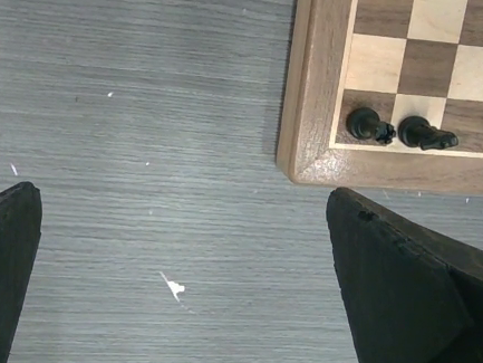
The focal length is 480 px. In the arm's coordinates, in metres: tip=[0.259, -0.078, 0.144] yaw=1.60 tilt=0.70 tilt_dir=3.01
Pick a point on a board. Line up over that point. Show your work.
Board: at (438, 2)
Going straight down, the gripper lands at: (155, 124)
Gap right in the picture ≈ 0.149 m
Gap up in the picture ≈ 0.068 m
Picture right, in the arm's axes = (cos(yaw), sin(yaw)) = (cos(1.60), sin(1.60)) = (-0.029, 1.000)
Picture up, in the arm's axes = (-sin(yaw), cos(yaw)) = (-1.000, -0.029)
Move = gap right × picture right + gap up × picture up = 0.149 × (-0.029, 1.000) + 0.068 × (-1.000, -0.029) = (-0.072, 0.147) m
Target = tip + move = (0.259, -0.078) + (-0.072, 0.147) = (0.187, 0.069) m
Length of the move = √((-0.072)² + 0.147²) = 0.164 m
Lined up before the move (within 0.02 m)? 0.164 ≥ 0.02, so no
